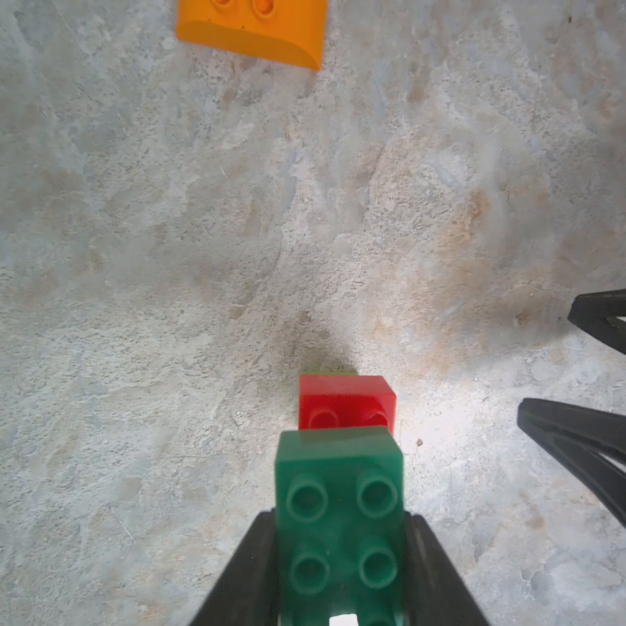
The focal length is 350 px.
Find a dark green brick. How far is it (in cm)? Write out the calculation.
Location: (340, 509)
Edge pixels: (277, 527), (402, 525)
Apparent size = √((402 − 277)² + (527 − 525)²) = 125 px
Physical size ≈ 2.8 cm
Distance from the camera = focal length × physical size / apparent size = 350 × 2.8 / 125 = 7.8 cm
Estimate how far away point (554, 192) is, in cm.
17.8
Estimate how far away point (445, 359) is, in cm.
18.9
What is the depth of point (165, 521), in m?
0.191
